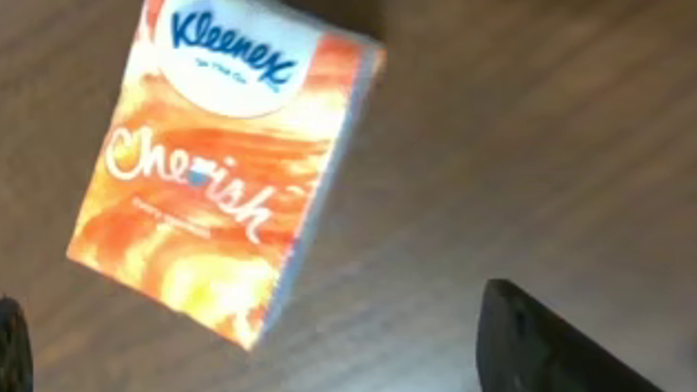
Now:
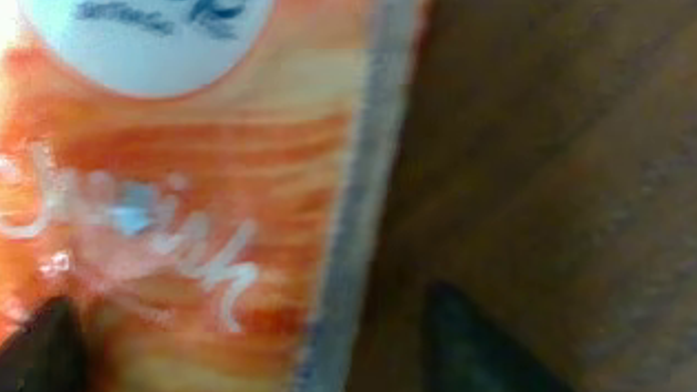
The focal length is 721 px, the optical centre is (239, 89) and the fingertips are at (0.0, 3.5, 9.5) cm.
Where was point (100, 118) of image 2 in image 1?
[191, 120]
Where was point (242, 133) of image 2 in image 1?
[272, 141]
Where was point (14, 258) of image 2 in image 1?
[118, 187]
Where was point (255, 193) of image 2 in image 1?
[275, 173]
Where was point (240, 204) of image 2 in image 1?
[265, 178]
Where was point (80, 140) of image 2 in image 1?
[174, 130]
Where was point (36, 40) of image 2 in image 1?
[164, 72]
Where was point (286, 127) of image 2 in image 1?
[298, 141]
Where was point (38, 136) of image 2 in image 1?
[149, 123]
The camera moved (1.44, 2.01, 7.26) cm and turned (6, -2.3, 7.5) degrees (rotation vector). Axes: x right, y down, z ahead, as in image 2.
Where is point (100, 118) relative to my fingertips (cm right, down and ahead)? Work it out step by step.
Match in image 1: (191, 120)
Lens distortion: small
Corrected for the turn = (191, 120) rotated by (-6, 2.3, -7.5) degrees = (229, 200)
Shift in x = 229 - 100 = 129 px
Pixels from centre = 229 - 239 = -10 px
Depth = (focal length * move right - pixels from centre * move ahead) / shift = (721 * 1.44 - (-10) * 7.26) / 129 = (1038.24 - (-72.6)) / 129 = 1110.84 / 129 = 8.6 cm
Right of the camera = (x - centre x) * depth / focal length = (100 - 239) * 8.6 / 721 = -1.7 cm
Down from the camera = (y - centre y) * depth / focal length = (118 - 89) * 8.6 / 721 = 0.3 cm
From the fingertips = (right, down, depth) - fingertips = (-1.7, 0.3, 8.6) - (0.0, 3.5, 9.5) = (-1.7, -3.2, -0.9) cm
Between the fingers? no
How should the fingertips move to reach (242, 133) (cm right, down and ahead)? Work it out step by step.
Match in image 1: (272, 141)
Lens distortion: small
Corrected for the turn = (272, 141) rotated by (-6, 2.3, -7.5) degrees = (313, 211)
Shift in y = 211 - 133 = 78 px
Pixels from centre = 211 - 89 = 122 px
Depth = (focal length * move down - pixels from centre * move ahead) / shift = (721 * 2.01 - 122 * 7.26) / 78 = (1449.21 - 885.72) / 78 = 563.49 / 78 = 7.2 cm
Right of the camera = (x - centre x) * depth / focal length = (242 - 239) * 7.2 / 721 = 0.0 cm
Down from the camera = (y - centre y) * depth / focal length = (133 - 89) * 7.2 / 721 = 0.4 cm
From the fingertips = (right, down, depth) - fingertips = (0.0, 0.4, 7.2) - (0.0, 3.5, 9.5) = (0.0, -3.1, -2.3) cm
Between the fingers? no
